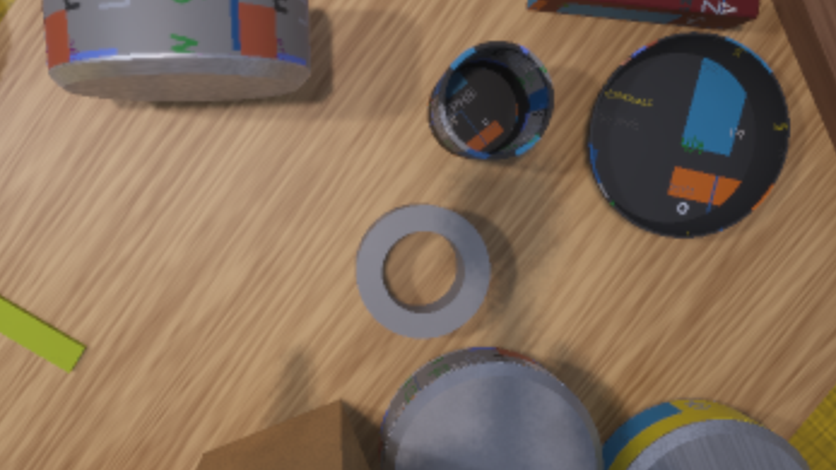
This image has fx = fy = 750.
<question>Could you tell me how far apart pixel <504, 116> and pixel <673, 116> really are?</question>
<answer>67 millimeters</answer>
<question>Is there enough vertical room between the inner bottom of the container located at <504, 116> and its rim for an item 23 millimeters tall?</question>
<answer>Yep</answer>
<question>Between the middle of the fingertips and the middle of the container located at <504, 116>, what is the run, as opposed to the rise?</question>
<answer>95 millimeters</answer>
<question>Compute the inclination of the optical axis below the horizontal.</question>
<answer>82 degrees</answer>
